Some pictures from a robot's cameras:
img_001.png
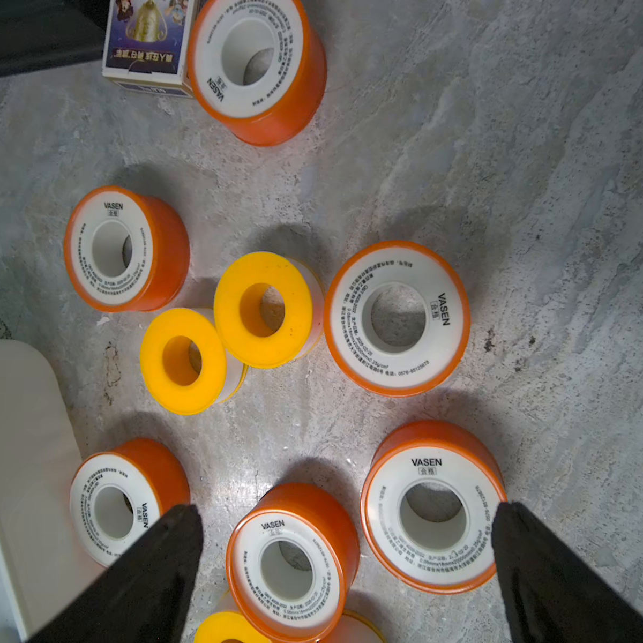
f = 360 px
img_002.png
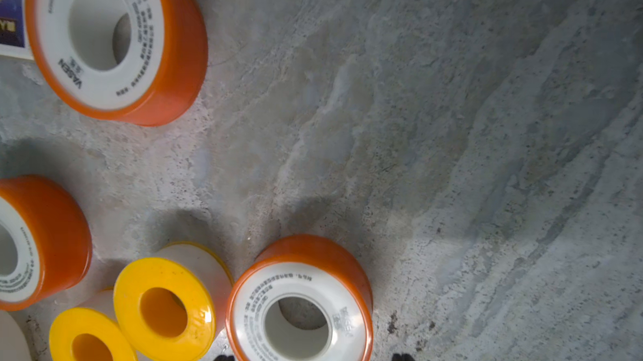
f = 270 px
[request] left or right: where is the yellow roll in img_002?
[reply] left
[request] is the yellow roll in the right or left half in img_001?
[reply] left
